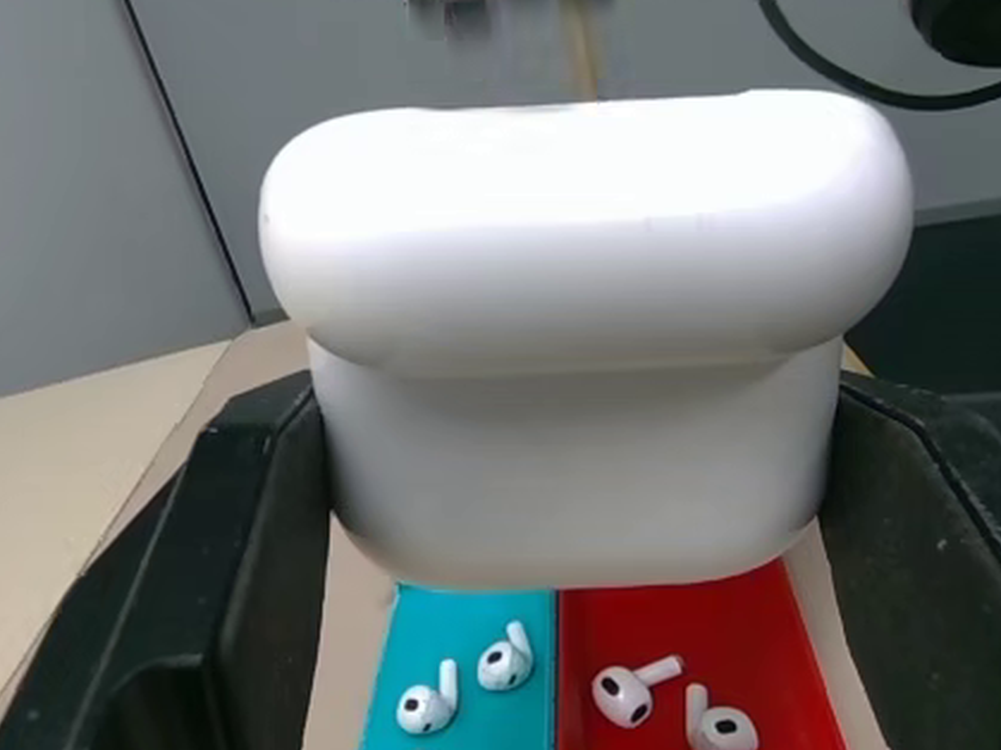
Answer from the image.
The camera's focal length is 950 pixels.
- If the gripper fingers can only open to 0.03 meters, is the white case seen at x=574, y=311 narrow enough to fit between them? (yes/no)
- no
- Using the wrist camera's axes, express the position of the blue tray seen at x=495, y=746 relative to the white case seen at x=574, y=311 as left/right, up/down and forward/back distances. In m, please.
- left 0.004 meters, down 0.124 meters, forward 0.217 meters
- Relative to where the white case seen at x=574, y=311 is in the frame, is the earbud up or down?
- down
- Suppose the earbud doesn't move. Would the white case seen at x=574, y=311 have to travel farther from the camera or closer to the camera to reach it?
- farther
